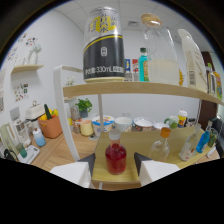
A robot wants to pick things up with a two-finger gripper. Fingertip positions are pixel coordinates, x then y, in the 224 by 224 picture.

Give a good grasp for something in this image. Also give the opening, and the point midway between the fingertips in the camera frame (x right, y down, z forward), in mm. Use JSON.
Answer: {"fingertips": [[100, 158], [126, 138]], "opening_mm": 62, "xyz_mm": [5, 55, 129]}

